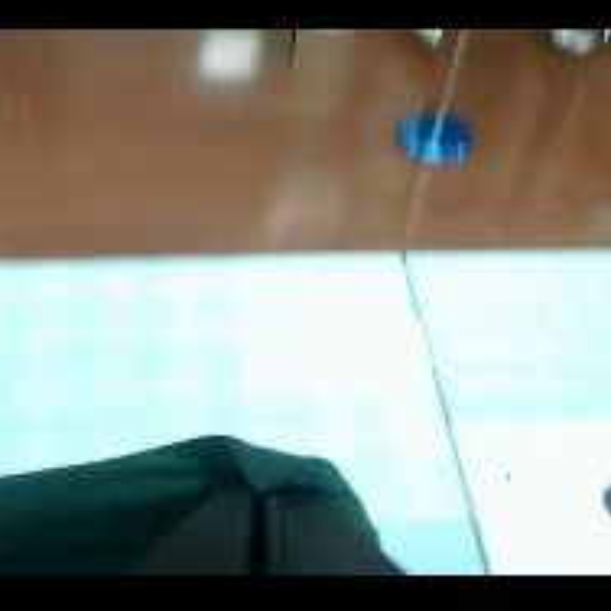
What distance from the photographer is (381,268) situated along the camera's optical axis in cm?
96.4

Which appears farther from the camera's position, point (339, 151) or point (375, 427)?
point (339, 151)

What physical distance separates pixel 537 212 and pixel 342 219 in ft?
0.913

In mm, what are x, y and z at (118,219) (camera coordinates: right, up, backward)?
(-247, 114, -977)

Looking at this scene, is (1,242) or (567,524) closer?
(567,524)

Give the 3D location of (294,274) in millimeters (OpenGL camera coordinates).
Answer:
(-15, 39, -940)

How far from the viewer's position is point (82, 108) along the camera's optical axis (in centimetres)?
113.3

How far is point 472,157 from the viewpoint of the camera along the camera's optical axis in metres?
1.147

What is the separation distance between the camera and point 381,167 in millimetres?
1109

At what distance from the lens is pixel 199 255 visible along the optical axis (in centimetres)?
94.8

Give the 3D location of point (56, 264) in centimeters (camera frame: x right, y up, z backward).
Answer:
(-30.8, 5.1, -91.1)

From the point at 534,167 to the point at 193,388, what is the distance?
2.118ft

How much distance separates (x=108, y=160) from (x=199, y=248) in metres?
0.219

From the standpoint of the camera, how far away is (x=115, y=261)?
924mm

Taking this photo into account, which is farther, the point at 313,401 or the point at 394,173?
the point at 394,173

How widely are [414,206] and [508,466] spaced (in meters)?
0.414

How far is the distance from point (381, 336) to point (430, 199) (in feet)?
0.895

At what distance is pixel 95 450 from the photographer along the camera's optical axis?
0.746m

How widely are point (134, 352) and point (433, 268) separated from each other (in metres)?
0.395

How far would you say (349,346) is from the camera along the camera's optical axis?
2.856ft

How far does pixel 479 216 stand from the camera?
1.056m
